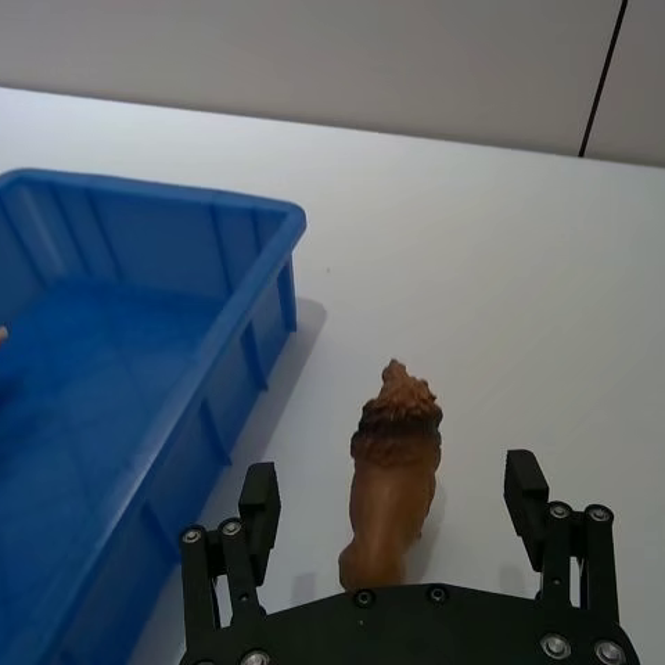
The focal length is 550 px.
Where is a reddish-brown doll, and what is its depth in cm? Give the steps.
Pixel: (392, 478)
Edges: (353, 473), (436, 481)
Span in pixels = √((436 − 353)² + (481 − 473)²) = 83 px
Actual span ≈ 3.0 cm
Distance = focal length × actual span / span in pixels = 550 × 3.0 / 83 = 19.9 cm
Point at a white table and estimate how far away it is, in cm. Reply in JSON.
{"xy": [628, 277], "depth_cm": 36.7}
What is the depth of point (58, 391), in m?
0.279
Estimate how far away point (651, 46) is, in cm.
41.7
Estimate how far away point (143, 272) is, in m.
0.327
